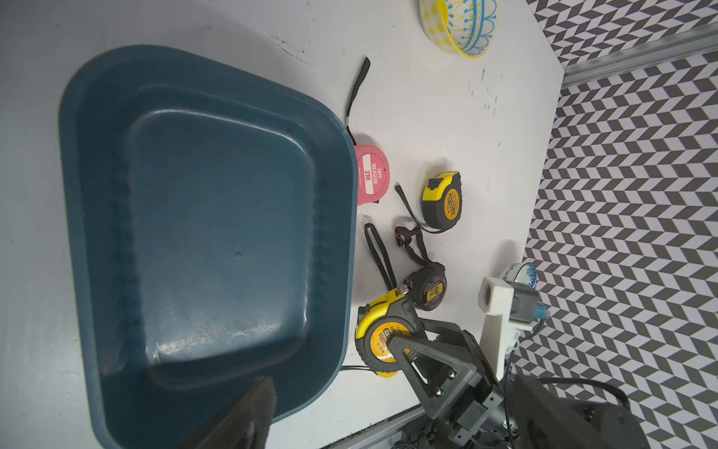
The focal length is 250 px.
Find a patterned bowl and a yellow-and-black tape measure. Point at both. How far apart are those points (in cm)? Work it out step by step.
Patterned bowl: pixel (457, 22), depth ≈ 34.5 cm
Yellow-and-black tape measure: pixel (442, 198), depth ≈ 36.0 cm
Difference across the image ≈ 22.6 cm
Depth difference = 36.0 − 34.5 = 1.5 cm
Straight-line distance = √(difference across the image² + depth difference²) = √(22.6² + 1.5²) = 22.6 cm
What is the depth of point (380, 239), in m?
0.338
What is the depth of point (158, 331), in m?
0.206
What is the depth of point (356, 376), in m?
0.366
